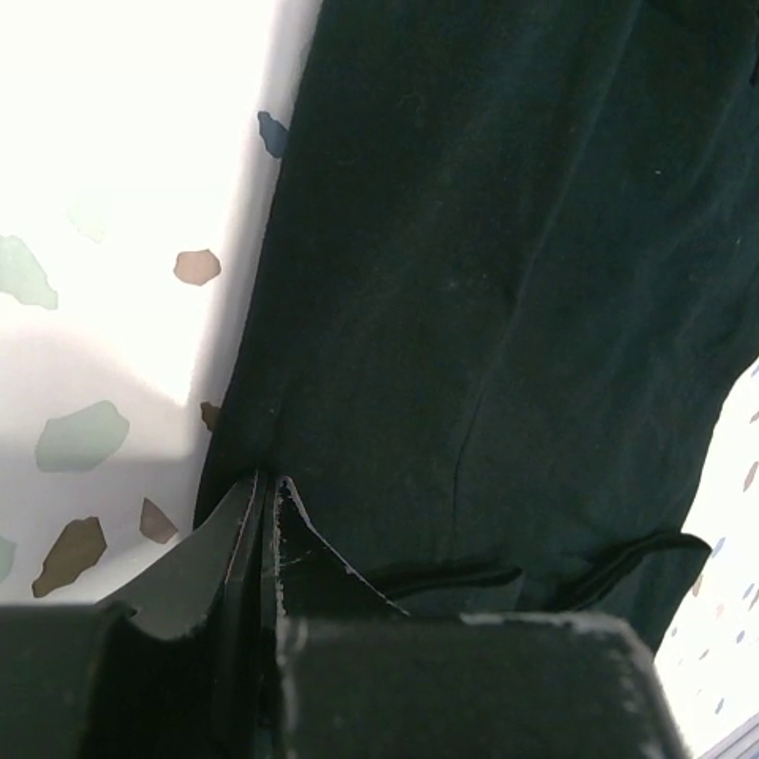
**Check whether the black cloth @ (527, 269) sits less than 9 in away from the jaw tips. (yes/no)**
yes

